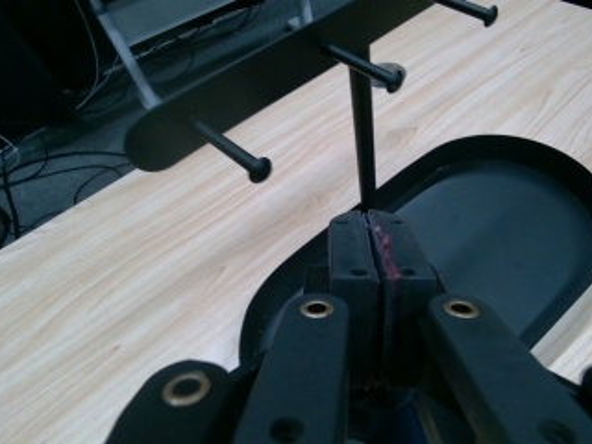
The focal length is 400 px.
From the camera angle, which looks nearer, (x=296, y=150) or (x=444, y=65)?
(x=296, y=150)

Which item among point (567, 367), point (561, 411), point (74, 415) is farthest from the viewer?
point (74, 415)

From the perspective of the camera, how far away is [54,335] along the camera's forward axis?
0.331 meters

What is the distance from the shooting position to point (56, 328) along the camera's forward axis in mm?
334

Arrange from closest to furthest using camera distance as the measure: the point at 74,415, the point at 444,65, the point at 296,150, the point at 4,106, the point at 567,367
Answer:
the point at 567,367 → the point at 74,415 → the point at 296,150 → the point at 444,65 → the point at 4,106

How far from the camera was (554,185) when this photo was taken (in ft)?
1.037

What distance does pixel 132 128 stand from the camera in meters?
0.135

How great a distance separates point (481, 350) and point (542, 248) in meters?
0.277

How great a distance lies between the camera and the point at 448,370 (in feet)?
0.202

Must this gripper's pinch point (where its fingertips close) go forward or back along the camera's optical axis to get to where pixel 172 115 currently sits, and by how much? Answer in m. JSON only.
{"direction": "forward", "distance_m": 0.030}

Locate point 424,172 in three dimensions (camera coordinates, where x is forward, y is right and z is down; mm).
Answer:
(340, 112, -43)

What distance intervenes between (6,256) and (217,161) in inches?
8.43

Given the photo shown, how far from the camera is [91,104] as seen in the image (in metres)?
1.679

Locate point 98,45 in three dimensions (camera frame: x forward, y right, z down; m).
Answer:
(1.626, -0.771, -0.697)

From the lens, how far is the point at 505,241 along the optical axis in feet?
0.972

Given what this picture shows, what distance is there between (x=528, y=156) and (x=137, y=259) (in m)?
0.347

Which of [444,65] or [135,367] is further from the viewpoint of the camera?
[444,65]

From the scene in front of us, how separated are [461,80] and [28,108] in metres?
1.472

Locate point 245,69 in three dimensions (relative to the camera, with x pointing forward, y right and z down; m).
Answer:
(0.151, -0.019, -0.057)

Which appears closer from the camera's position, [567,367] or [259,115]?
[567,367]

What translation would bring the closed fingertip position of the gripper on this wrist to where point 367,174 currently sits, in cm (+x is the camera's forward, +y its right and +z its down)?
(15.4, 2.9, -3.8)

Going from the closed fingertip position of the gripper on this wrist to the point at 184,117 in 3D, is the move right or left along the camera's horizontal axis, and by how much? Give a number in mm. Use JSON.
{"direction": "left", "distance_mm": 58}

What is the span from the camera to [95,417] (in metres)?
0.285

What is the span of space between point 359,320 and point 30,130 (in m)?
1.873

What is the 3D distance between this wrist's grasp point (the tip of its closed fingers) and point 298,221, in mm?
241

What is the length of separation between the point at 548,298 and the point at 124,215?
0.368 meters

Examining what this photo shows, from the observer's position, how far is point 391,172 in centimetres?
36.3
